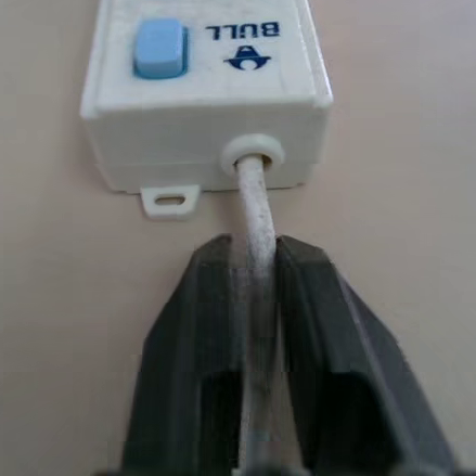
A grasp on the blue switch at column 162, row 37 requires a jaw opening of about 1.2 cm.
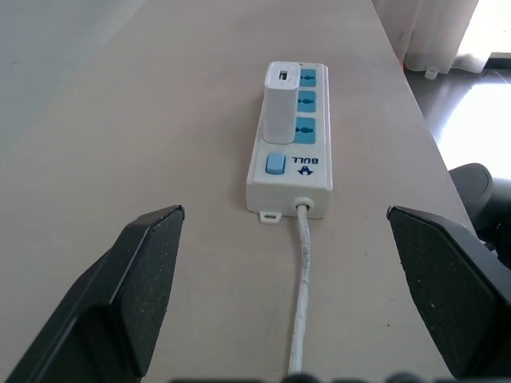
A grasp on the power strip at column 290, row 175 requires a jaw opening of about 5.6 cm.
